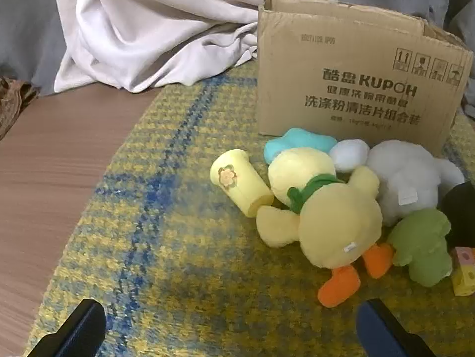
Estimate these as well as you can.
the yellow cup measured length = 6.0 cm
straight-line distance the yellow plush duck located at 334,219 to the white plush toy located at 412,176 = 9.4 cm
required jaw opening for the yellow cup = 3.2 cm
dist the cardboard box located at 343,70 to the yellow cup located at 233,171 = 15.4 cm
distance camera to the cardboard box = 27.0 cm
